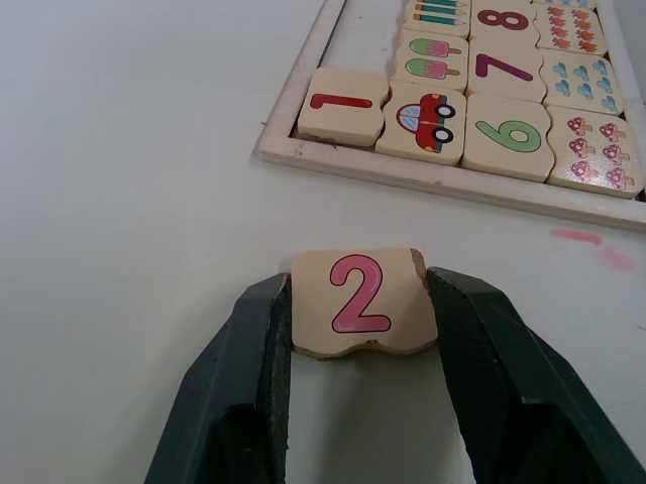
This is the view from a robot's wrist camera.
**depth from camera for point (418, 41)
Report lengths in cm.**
15.5 centimetres.

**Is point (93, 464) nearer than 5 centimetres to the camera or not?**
No.

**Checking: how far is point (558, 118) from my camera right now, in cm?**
13.2 centimetres.

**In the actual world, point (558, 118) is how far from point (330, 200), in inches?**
3.3 inches.

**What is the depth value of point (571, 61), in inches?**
5.9 inches.

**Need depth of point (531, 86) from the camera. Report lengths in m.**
0.141 metres.

